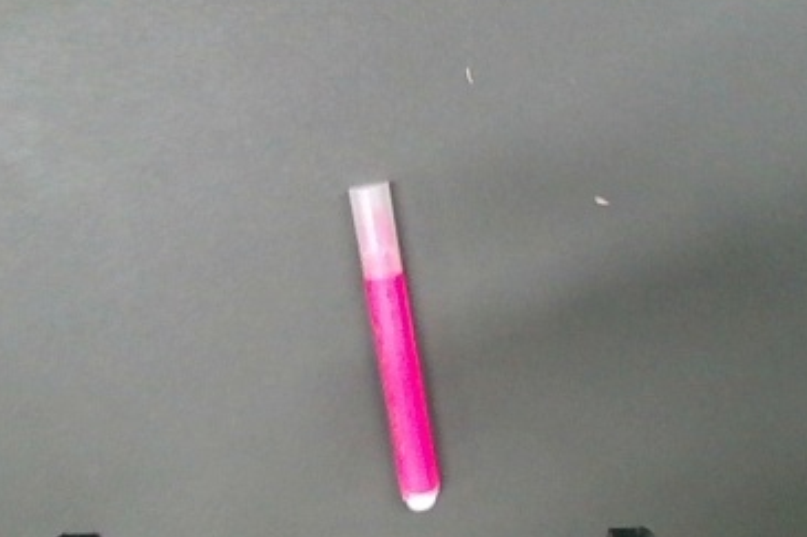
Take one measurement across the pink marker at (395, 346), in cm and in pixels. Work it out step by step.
Physical span ≈ 13.6 cm
Endpoints: (368, 186), (423, 509)
Span in the image = √((423 - 368)² + (509 - 186)²) = 328 px
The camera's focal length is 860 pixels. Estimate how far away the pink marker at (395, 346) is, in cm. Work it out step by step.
Depth = focal length × physical span / span in the image = 860 × 13.6 / 328 = 35.7 cm
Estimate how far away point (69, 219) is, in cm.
33.3
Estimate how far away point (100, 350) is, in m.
0.34
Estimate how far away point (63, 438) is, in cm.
34.9
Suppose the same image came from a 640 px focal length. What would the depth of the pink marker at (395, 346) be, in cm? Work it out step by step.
Depth = focal length × physical span / span in the image = 640 × 13.6 / 328 = 26.5 cm
